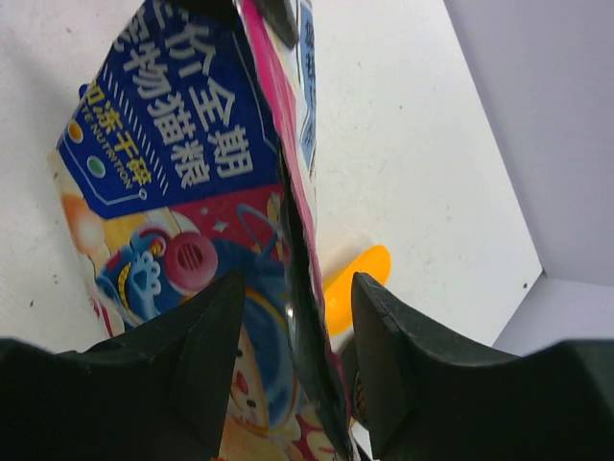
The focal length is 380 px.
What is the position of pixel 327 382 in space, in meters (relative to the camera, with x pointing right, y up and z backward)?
(0.010, -0.066, -0.162)

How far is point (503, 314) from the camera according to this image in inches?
27.20

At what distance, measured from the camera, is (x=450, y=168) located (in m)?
0.590

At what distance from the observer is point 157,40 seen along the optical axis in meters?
0.152

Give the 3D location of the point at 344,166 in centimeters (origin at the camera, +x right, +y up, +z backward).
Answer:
(5.1, 8.0, -48.2)

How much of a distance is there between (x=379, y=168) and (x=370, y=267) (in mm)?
145

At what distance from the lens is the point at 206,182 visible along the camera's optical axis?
0.562ft

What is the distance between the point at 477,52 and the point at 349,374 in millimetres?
515

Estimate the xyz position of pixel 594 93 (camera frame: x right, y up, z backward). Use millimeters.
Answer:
(397, 186, -511)

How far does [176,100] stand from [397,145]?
1.367ft

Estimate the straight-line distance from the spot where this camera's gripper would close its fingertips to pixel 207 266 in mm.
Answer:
58

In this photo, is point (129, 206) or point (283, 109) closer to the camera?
point (283, 109)

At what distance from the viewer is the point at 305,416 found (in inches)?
6.70

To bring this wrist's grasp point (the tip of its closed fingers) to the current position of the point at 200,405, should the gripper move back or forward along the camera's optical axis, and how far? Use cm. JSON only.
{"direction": "back", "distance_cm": 6.6}

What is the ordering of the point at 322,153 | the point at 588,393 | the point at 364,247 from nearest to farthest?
the point at 588,393 → the point at 322,153 → the point at 364,247

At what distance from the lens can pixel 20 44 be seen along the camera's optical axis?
30.8 centimetres

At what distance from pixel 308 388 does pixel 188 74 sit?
0.141 meters

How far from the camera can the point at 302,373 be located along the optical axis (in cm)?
16.2

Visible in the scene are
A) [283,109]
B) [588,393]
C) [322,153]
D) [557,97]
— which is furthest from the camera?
[557,97]

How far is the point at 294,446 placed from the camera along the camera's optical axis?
0.593ft

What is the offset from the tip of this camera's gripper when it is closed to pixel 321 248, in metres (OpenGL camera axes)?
(0.024, -0.005, -0.321)

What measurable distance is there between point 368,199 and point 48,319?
0.377m

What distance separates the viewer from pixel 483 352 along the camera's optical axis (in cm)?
6.8

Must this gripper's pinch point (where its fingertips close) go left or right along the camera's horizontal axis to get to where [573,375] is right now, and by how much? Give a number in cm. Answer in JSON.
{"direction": "right", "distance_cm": 2.7}

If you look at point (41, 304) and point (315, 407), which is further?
point (41, 304)

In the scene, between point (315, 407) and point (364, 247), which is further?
point (364, 247)

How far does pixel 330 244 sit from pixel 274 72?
35.6 cm
